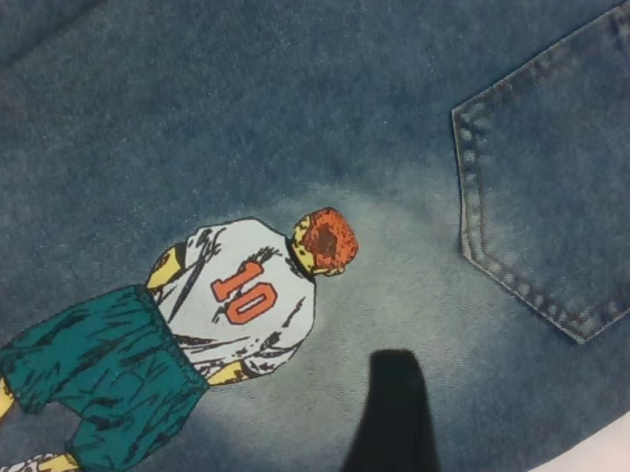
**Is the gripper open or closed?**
Can't tell; only a dark blurry shape shows

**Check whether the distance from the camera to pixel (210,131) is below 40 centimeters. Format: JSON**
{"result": true}

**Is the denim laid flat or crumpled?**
Laid flat

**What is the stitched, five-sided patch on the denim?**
It is a denim pocket.

